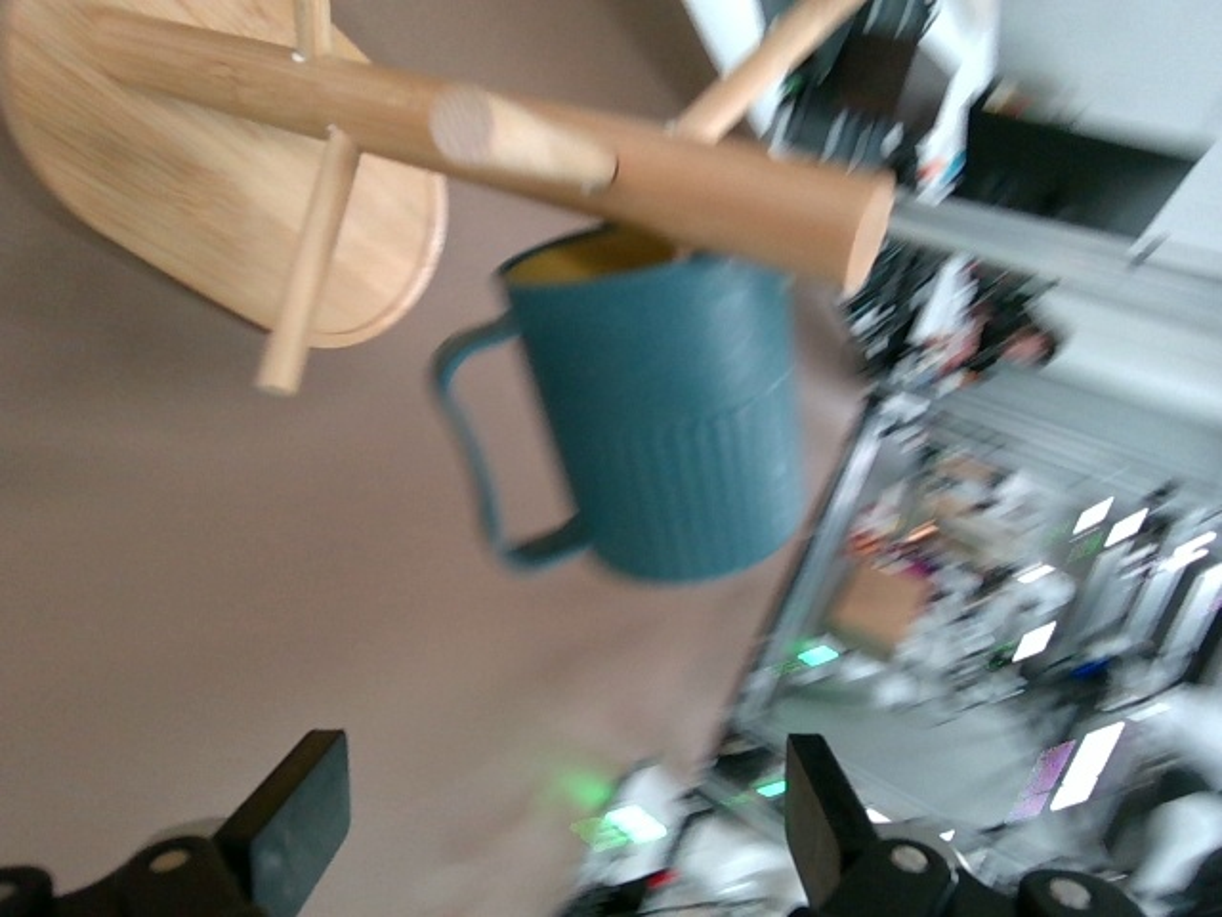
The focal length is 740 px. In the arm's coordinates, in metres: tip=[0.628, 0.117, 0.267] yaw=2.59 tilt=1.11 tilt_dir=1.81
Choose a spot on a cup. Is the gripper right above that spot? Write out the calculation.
Cup: at (669, 423)
Spot straight below the gripper: left of the image
Offset right in the image ≈ 0.075 m
Offset up in the image ≈ 0.030 m
Image right, in the arm's axes = (cos(yaw), sin(yaw)) = (cos(2.59), sin(2.59)) = (-0.852, 0.524)
Image up, in the arm's axes = (-sin(yaw), cos(yaw)) = (-0.524, -0.852)
Move = offset right × image right + offset up × image up = 0.075 × (-0.852, 0.524) + 0.030 × (-0.524, -0.852) = (-0.080, 0.014) m
New position = tip + move = (0.628, 0.117) + (-0.080, 0.014) = (0.548, 0.131) m
Length of the move = √((-0.080)² + 0.014²) = 0.081 m
Lined up (within 0.02 m)? 0.081 ≥ 0.02, so no
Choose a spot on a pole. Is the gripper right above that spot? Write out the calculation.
Pole: at (480, 134)
Spot straight below the gripper: left of the image
Offset right in the image ≈ 0.057 m
Offset up in the image ≈ 0.104 m
Image right, in the arm's axes = (cos(yaw), sin(yaw)) = (cos(2.59), sin(2.59)) = (-0.852, 0.524)
Image up, in the arm's axes = (-sin(yaw), cos(yaw)) = (-0.524, -0.852)
Move = offset right × image right + offset up × image up = 0.057 × (-0.852, 0.524) + 0.104 × (-0.524, -0.852) = (-0.103, -0.059) m
New position = tip + move = (0.628, 0.117) + (-0.103, -0.059) = (0.525, 0.058) m
Length of the move = √((-0.103)² + (-0.059)²) = 0.119 m
Lined up (within 0.02 m)? 0.119 ≥ 0.02, so no
